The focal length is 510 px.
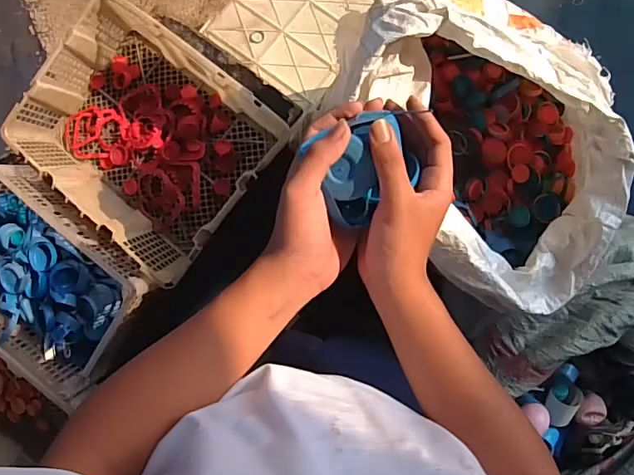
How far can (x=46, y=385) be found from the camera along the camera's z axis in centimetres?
83.6

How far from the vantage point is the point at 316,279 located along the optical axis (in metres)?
0.409

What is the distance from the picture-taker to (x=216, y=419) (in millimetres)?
346

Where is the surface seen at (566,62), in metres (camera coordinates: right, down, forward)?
(0.289, -0.202, 0.513)

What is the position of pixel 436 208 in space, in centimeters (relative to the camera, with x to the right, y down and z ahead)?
(9.5, -2.3, 39.9)

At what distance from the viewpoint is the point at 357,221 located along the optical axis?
1.402ft

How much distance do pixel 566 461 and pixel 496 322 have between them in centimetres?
41.7

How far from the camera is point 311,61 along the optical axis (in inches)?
43.52

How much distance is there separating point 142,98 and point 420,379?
2.716 feet

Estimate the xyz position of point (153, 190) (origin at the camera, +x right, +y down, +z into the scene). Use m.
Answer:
(-0.324, -0.095, 0.979)

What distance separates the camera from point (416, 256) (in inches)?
15.65

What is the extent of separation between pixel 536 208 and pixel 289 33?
0.715m

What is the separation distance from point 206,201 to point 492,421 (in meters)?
0.747

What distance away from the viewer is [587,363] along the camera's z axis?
740mm

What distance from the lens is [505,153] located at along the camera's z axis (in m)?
0.674

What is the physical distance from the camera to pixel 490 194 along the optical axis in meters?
0.673

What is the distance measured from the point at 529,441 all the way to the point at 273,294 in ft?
0.812

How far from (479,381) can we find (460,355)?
27 millimetres
